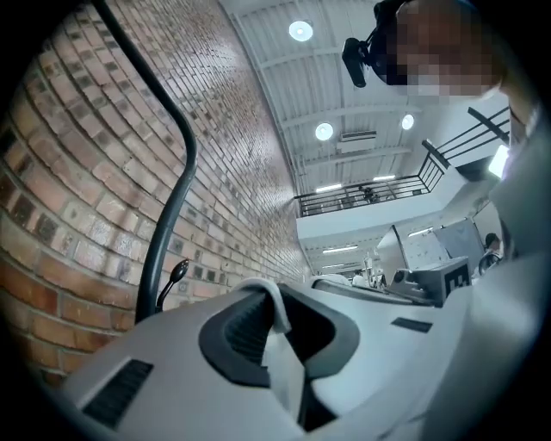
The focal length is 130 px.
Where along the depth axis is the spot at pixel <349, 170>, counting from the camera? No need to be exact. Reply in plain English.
From where the picture was taken, the spot at pixel <349, 170> is about 5.1 m away.
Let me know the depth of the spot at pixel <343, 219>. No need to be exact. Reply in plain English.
By my estimate, the spot at pixel <343, 219> is 3.1 m from the camera.
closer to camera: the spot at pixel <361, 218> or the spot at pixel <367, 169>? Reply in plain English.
In the comparison between the spot at pixel <361, 218> and the spot at pixel <367, 169>, the closer to the camera is the spot at pixel <361, 218>.
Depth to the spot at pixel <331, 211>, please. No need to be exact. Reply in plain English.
The spot at pixel <331, 211> sits 3.3 m from the camera.
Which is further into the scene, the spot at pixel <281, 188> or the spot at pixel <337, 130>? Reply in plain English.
Looking at the spot at pixel <281, 188> and the spot at pixel <337, 130>, the one further back is the spot at pixel <337, 130>.
